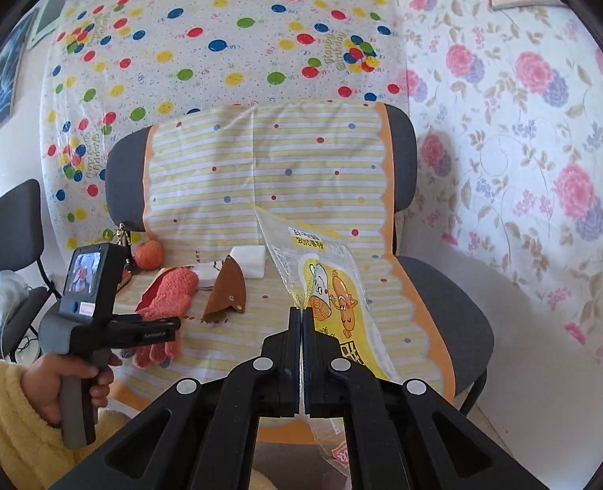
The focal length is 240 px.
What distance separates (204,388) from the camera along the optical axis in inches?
2.62

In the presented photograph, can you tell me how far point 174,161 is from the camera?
47.5 centimetres

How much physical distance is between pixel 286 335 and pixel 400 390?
0.169 ft

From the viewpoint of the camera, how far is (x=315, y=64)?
596 millimetres

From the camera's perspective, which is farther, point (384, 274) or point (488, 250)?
point (488, 250)

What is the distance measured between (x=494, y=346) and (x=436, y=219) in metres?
0.443

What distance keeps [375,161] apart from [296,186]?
0.176 metres

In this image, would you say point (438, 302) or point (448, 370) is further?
point (438, 302)

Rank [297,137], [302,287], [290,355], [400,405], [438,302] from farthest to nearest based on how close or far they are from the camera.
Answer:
[297,137] → [438,302] → [302,287] → [290,355] → [400,405]

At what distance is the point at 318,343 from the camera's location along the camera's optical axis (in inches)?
3.71

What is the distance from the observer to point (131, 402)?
0.627 ft

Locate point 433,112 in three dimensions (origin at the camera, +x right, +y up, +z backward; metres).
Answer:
(0.419, 0.427, -0.610)

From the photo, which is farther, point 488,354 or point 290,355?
point 488,354

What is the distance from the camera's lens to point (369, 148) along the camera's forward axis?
475 mm

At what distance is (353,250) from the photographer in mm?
522

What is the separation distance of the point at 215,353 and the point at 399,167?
48.5cm

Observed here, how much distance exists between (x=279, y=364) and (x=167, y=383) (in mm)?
241

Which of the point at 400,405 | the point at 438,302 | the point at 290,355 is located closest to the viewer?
the point at 400,405

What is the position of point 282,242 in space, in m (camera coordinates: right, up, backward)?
(-0.011, 0.002, -0.150)

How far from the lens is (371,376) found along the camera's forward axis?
0.070 metres

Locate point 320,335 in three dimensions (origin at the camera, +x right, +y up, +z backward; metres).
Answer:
(0.008, -0.039, -0.099)

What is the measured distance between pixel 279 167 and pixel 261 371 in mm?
453

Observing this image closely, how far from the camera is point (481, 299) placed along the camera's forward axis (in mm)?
538
